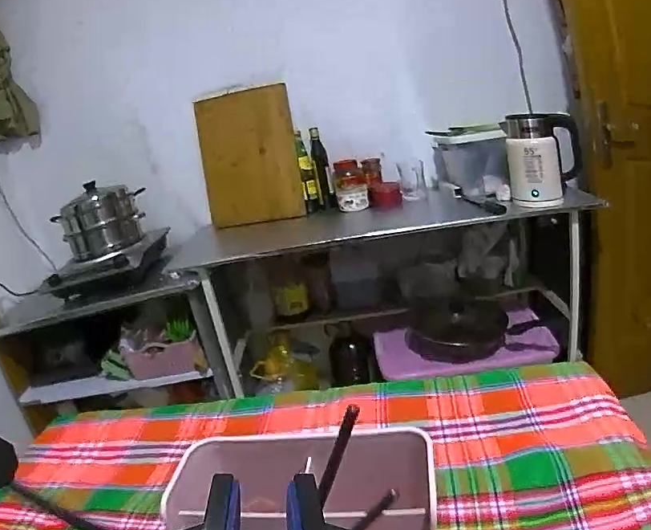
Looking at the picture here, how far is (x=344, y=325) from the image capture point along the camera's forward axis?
65.05 inches

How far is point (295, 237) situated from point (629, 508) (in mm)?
1086

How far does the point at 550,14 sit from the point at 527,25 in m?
0.116

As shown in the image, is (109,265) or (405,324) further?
(405,324)

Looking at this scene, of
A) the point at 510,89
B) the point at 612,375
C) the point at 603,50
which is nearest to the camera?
the point at 603,50

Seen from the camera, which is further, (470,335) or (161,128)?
(161,128)

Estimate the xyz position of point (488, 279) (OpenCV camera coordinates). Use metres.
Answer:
(0.530, 0.032, 1.549)

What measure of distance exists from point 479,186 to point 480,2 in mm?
671

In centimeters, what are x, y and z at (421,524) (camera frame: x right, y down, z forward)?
(5.4, 13.2, 23.0)

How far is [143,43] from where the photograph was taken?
148.4cm

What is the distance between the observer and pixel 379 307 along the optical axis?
61.91 inches

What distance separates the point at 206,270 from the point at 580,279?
104.3 cm

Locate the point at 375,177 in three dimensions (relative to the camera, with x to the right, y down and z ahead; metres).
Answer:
(0.164, -0.284, 1.585)

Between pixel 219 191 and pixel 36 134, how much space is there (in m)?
0.729

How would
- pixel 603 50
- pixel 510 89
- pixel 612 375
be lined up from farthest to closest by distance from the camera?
pixel 510 89 > pixel 612 375 > pixel 603 50

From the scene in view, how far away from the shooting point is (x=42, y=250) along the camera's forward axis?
1627 mm

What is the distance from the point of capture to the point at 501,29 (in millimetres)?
1481

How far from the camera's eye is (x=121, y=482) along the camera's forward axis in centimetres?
46.5

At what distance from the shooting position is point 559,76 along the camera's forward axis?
5.009 feet

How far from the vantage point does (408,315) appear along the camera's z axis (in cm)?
153.5

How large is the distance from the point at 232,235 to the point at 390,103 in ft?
2.197

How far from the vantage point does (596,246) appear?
1313 millimetres

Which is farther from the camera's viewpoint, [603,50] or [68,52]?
[68,52]
